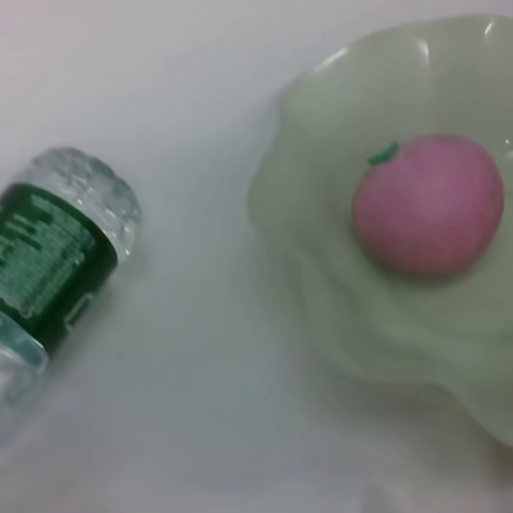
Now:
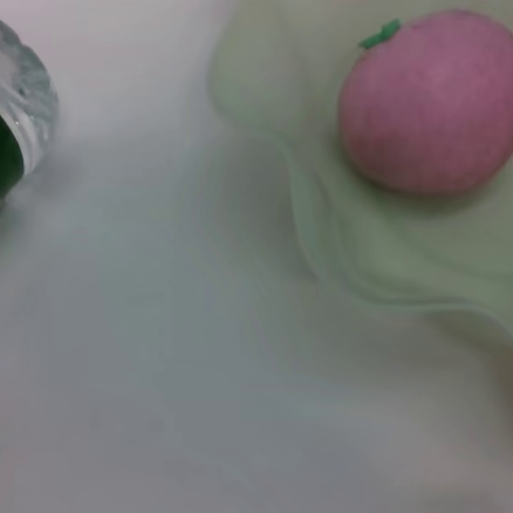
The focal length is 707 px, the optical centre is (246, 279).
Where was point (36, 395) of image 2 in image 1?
[128, 430]
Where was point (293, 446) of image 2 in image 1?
[313, 472]
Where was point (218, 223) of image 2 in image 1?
[261, 296]
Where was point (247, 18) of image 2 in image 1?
[279, 149]
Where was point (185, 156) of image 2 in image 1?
[236, 241]
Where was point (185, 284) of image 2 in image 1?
[235, 345]
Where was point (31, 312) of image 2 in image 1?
[123, 367]
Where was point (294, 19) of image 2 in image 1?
[319, 137]
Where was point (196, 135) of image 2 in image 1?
[245, 223]
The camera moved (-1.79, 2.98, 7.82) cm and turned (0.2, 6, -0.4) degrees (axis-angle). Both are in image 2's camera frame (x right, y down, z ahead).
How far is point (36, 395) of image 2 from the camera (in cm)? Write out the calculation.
Match in image 1: (128, 430)
Lens distortion: small
With the camera's turn undone = (128, 430) rotated by (-0.2, -6, 0.4) degrees = (49, 435)
Disparity in y = 435 - 395 = 40 px
Pixels from centre = 435 - 279 = 156 px
Depth = (focal length * move down - pixels from centre * move ahead) / disparity = (707 * 2.98 - 156 * 7.82) / 40 = (2106.86 - 1219.92) / 40 = 886.94 / 40 = 22.2 cm
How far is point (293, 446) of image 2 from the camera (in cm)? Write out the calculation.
Match in image 1: (313, 472)
Lens distortion: small
With the camera's turn undone = (313, 472) rotated by (-0.2, -6, 0.4) degrees = (237, 474)
Disparity in x = 237 - 293 = -56 px
Pixels from centre = 237 - 246 = -9 px
Depth = (focal length * move right - pixels from centre * move ahead) / disparity = (707 * (-1.79) - (-9) * 7.82) / (-56) = (-1265.53 - (-70.38)) / (-56) = -1195.15 / (-56) = 21.3 cm
